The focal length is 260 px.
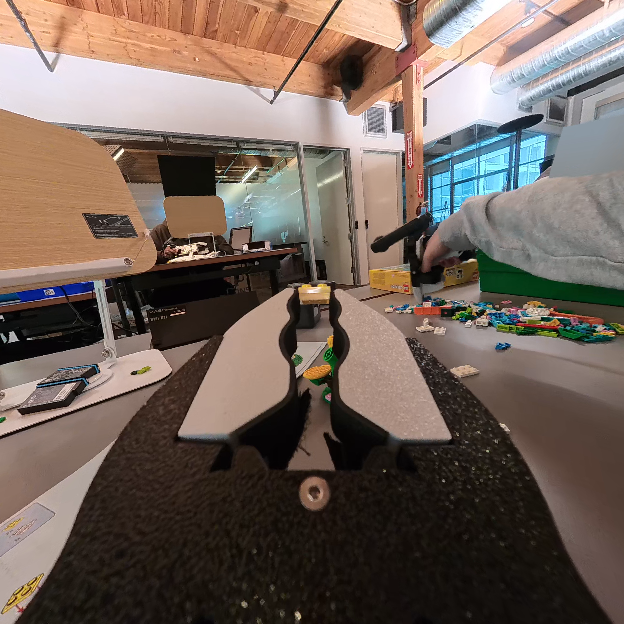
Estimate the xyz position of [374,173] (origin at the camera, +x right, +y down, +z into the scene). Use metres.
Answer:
(1.148, -2.556, 4.827)

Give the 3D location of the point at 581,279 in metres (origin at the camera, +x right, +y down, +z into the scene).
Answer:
(0.356, -0.042, 0.346)

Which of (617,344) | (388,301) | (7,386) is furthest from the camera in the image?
(388,301)

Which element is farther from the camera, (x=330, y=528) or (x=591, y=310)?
(x=591, y=310)

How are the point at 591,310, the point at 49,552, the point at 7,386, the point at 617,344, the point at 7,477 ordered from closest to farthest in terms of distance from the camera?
1. the point at 49,552
2. the point at 7,477
3. the point at 617,344
4. the point at 7,386
5. the point at 591,310

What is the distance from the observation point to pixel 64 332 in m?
1.684

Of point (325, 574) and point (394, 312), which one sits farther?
point (394, 312)

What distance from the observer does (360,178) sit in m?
4.662

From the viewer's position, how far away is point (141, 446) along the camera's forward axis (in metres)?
0.061

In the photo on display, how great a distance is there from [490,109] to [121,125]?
5.156m

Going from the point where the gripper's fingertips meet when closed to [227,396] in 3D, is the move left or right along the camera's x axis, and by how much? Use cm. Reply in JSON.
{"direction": "left", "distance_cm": 2.4}

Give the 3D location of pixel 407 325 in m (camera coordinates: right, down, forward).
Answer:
(0.172, 0.025, 0.472)

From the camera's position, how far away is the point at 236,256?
1707 millimetres

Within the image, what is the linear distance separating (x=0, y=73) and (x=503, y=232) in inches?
175.54

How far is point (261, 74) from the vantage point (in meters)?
3.528

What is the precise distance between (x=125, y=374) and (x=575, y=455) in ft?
1.650

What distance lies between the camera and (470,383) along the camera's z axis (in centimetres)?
27.6

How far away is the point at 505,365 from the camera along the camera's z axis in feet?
0.990

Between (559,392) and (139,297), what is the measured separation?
2.262 metres

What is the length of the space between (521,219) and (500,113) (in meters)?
5.590

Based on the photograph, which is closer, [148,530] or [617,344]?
[148,530]

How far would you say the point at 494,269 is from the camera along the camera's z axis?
0.607 metres

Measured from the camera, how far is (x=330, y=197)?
4.866 m

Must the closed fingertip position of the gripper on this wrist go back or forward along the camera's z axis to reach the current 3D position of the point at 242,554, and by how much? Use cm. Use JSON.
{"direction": "back", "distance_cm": 10.2}

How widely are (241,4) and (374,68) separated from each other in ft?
6.102

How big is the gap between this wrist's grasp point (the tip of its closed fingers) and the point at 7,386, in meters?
0.551

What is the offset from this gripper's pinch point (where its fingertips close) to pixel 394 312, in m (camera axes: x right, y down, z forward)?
(0.176, 0.010, 0.419)
